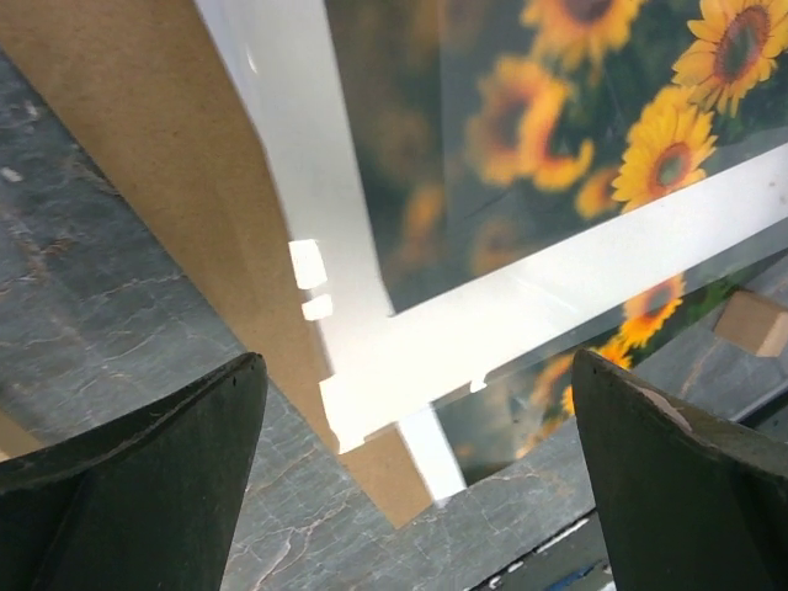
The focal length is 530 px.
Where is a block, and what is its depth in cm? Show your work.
Position in the image: (757, 323)
Edge pixels: (745, 348), (770, 299)
Span in the image = sqrt((770 - 745)**2 + (348 - 299)**2) = 55 px
Physical span ~ 3.2 cm
Distance from the camera = focal length * physical span / span in the image = 530 * 3.2 / 55 = 30.8 cm
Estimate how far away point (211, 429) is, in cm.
10.9
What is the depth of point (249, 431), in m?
0.133
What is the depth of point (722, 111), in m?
0.234
